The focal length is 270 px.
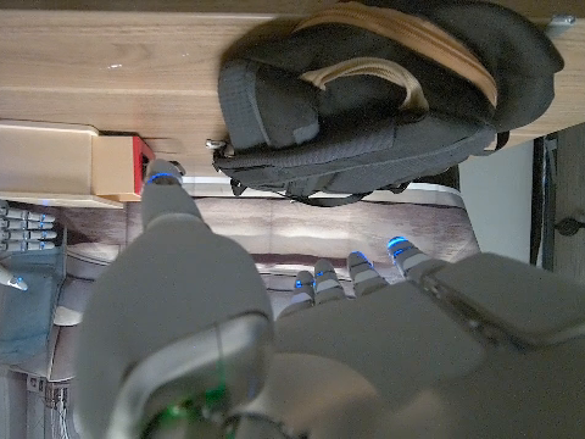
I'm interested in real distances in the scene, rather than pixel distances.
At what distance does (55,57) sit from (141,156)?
214 millimetres

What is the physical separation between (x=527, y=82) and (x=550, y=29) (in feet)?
0.137

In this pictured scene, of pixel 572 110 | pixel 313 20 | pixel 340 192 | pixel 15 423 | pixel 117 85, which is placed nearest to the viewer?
pixel 313 20

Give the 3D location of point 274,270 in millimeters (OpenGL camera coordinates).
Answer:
(-61, -153, -875)

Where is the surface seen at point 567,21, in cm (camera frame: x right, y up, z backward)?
(20.0, 13.4, -23.7)

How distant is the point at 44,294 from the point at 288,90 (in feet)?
3.301

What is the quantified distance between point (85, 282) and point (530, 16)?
101.6 cm

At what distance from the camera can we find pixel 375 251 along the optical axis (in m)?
0.859

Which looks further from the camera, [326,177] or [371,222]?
[371,222]

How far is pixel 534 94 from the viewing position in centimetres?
24.9

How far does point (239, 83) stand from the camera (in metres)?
0.234

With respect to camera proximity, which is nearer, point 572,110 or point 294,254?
point 572,110

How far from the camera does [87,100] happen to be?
1.047ft

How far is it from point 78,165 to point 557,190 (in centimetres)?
226.2

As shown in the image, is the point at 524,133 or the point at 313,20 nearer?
the point at 313,20

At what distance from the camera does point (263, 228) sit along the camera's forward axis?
0.854 m

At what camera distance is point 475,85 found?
229 mm

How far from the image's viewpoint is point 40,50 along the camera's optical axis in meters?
0.226

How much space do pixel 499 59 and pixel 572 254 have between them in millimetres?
1973

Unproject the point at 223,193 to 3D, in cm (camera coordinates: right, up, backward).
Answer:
(-21.5, 7.3, -81.7)

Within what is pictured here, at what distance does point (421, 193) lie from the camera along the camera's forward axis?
87.8 cm

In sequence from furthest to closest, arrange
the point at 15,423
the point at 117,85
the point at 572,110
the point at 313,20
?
the point at 15,423, the point at 572,110, the point at 117,85, the point at 313,20

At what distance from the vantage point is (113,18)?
199 millimetres
